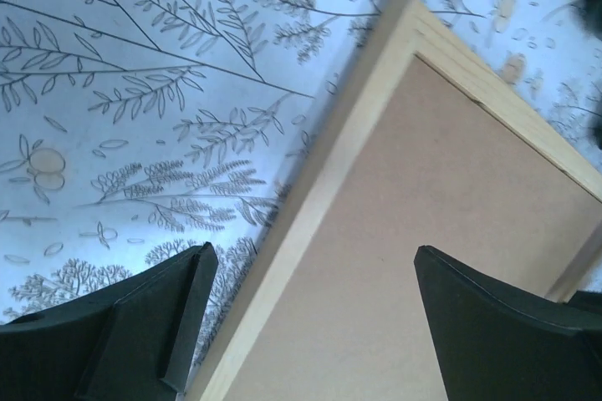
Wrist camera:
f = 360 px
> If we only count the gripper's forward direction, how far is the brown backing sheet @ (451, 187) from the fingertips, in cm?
~7.3 centimetres
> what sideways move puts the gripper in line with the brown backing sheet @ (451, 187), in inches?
3.4 inches to the right
